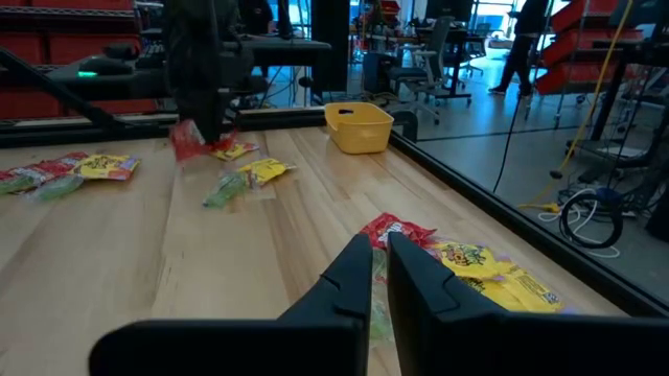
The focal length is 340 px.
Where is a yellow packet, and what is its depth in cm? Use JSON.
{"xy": [100, 166], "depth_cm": 48.7}
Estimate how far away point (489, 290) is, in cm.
29.9
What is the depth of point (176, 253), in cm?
34.7
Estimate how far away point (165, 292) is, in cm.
29.7
